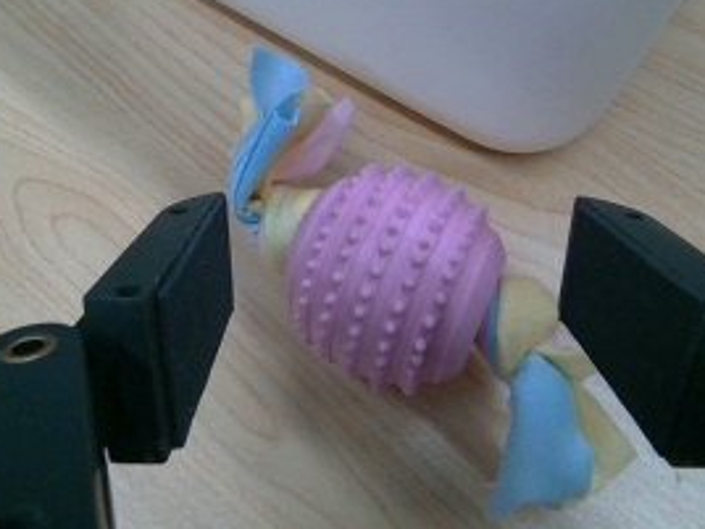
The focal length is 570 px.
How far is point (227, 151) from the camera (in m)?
0.204
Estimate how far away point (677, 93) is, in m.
0.225
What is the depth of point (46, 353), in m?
0.066
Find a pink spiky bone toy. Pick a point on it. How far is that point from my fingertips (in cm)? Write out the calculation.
Where the fingertips would meet: pixel (396, 248), depth ≈ 11.2 cm
Pink spiky bone toy: pixel (382, 243), depth ≈ 12.4 cm
Forward = object depth - fingertip depth = 12.4 - 11.2 = 1.2 cm
Right of the fingertips ≈ -0.2 cm
Down from the fingertips ≈ 0.0 cm
Straight-line distance = √(forward² + right² + down²) = √(1.2² + (-0.2)² + 0.0²) = 1.2 cm
